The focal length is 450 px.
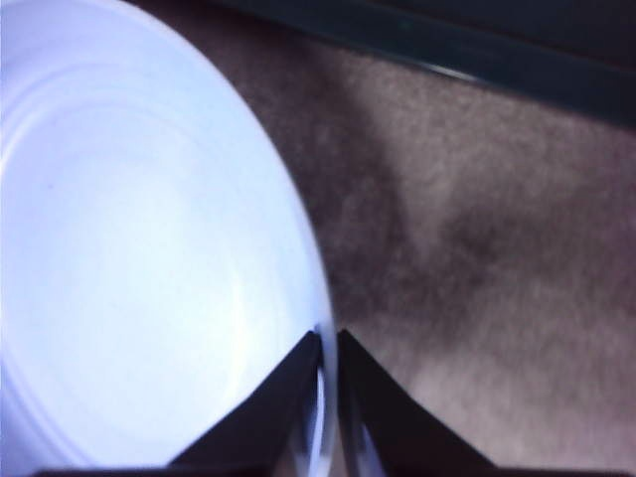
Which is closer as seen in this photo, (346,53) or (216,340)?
(346,53)

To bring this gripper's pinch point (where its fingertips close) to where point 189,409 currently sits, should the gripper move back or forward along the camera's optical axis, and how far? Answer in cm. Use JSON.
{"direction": "forward", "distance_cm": 2.6}

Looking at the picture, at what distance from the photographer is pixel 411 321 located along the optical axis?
0.402 ft

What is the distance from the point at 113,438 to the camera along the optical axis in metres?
0.163

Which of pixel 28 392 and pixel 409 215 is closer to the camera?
pixel 409 215

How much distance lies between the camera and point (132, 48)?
0.129m

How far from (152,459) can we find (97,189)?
0.310 feet

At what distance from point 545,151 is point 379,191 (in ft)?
0.132

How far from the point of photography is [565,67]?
95 millimetres

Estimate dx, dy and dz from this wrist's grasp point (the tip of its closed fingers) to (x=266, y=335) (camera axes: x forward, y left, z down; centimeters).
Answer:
(1.2, 1.9, 0.0)

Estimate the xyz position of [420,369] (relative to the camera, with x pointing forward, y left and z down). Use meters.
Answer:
(0.124, -0.026, 0.037)

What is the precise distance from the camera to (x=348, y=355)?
10.3cm

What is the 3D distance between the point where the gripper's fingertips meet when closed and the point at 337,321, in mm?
10

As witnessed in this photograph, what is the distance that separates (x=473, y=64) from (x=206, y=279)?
3.84 inches

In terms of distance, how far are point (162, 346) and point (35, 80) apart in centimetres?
9.7

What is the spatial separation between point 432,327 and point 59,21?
0.140 meters

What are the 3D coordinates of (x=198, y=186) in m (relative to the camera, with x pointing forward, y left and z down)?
(0.137, 0.039, -0.016)

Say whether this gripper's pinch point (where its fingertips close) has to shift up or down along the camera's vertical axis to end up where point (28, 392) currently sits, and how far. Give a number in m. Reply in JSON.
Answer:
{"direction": "down", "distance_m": 0.031}

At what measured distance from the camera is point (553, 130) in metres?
0.102

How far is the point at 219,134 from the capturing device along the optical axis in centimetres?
12.9

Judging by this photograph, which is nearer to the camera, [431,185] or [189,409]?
[431,185]

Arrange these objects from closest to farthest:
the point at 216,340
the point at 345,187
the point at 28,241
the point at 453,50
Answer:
the point at 453,50 → the point at 345,187 → the point at 216,340 → the point at 28,241

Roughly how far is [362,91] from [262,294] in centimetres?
6.4

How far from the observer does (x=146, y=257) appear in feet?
0.493

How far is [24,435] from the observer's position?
0.558ft

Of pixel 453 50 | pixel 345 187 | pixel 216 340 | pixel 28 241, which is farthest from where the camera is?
pixel 28 241

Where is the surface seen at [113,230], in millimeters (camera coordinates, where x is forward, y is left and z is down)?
(153, 72, -2)
